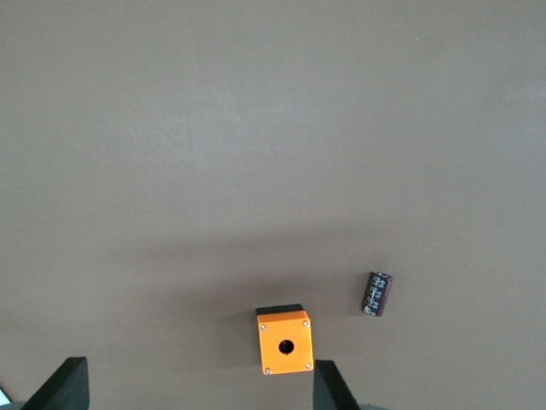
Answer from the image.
so is the cube at (284,339) left of the tool tip or what
True or false?
false
Can you tell how far the cube at (284,339) is from the camera?
53.3 centimeters or so.
